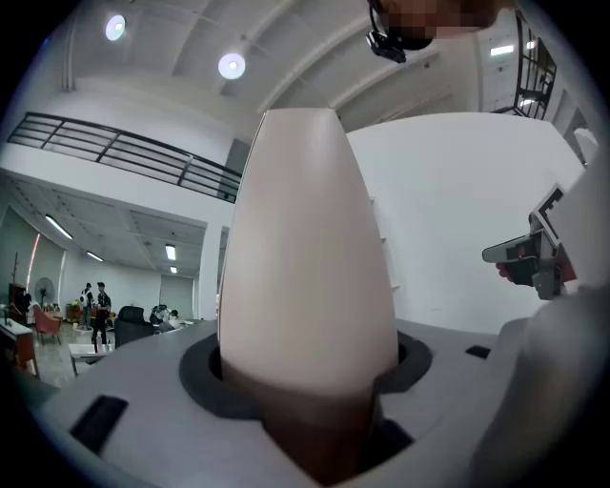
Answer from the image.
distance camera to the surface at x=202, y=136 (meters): 2.26
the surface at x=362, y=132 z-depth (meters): 1.45
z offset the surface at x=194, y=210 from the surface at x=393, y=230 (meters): 0.73
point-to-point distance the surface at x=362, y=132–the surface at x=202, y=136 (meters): 3.15
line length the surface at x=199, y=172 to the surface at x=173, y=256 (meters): 2.32
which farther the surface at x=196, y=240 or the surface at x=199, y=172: surface at x=196, y=240
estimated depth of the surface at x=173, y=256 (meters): 2.88
